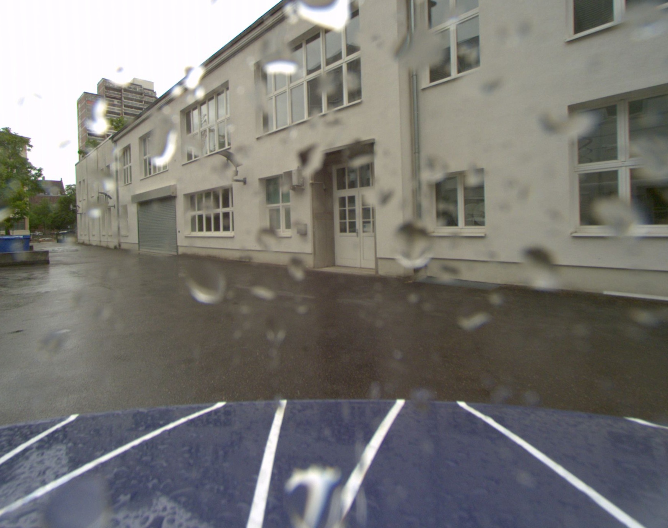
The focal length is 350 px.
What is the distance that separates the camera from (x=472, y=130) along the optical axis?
25.8 feet

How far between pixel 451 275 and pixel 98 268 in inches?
507

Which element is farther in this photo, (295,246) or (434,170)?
(295,246)

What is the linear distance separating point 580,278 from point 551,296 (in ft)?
1.88

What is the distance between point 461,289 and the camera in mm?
8442

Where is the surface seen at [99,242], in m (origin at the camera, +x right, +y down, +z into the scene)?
(-21.16, -1.89, 28.57)

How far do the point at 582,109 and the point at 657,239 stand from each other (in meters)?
2.51

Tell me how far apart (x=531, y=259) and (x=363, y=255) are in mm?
4314

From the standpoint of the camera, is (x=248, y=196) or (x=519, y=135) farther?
(x=248, y=196)

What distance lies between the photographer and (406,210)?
8755 mm

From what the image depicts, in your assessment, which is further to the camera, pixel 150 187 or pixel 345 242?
pixel 150 187

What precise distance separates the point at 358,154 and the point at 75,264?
1373 centimetres

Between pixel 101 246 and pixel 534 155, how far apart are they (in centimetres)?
3178

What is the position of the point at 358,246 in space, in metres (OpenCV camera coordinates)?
(0.66, -0.56, 10.68)

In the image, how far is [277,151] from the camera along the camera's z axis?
37.3 feet

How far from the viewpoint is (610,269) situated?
6.82 metres

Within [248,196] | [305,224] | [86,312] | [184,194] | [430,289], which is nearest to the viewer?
[86,312]

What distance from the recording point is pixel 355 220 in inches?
414

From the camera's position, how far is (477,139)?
7.83 metres

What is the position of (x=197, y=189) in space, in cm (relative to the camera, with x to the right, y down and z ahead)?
(-651, -350, 1555)

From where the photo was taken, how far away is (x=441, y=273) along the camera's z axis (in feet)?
29.1

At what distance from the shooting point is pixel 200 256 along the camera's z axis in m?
16.0

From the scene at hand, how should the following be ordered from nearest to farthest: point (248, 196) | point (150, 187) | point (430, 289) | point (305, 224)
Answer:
point (430, 289)
point (305, 224)
point (248, 196)
point (150, 187)
